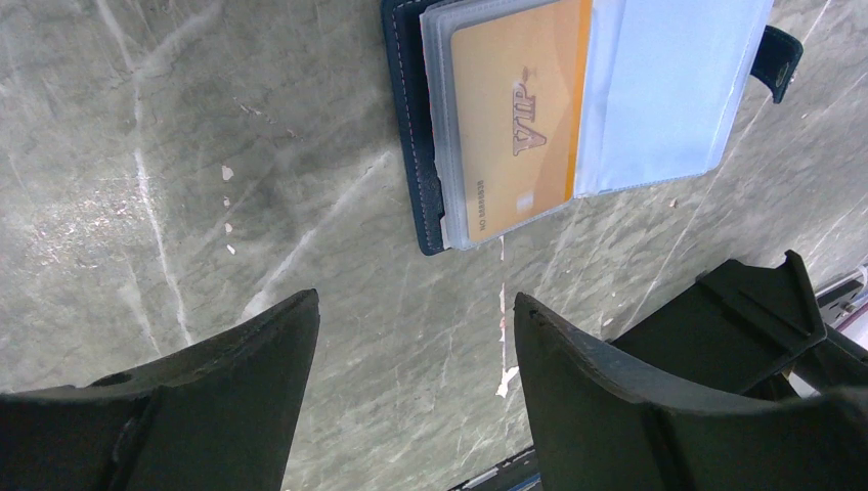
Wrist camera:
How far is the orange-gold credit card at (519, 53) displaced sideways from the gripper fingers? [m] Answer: Right 0.034 m.
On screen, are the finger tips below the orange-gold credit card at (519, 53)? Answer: Yes.
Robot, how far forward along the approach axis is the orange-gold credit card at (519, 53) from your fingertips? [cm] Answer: Around 6.1 cm.
